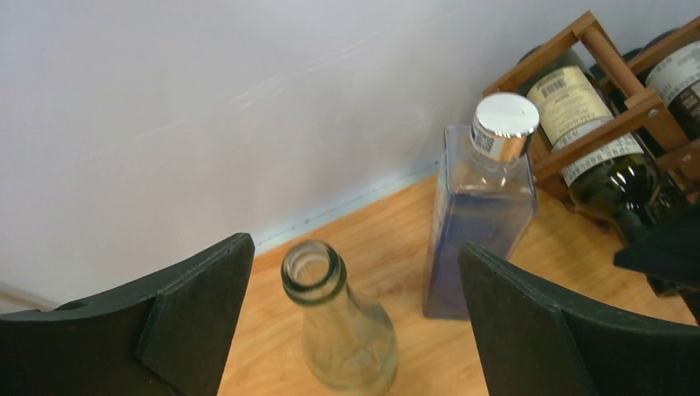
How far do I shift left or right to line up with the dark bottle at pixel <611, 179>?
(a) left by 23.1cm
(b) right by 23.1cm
b
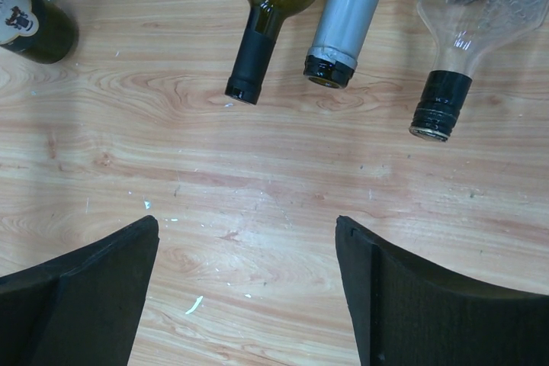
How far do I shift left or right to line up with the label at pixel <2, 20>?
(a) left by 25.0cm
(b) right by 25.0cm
a
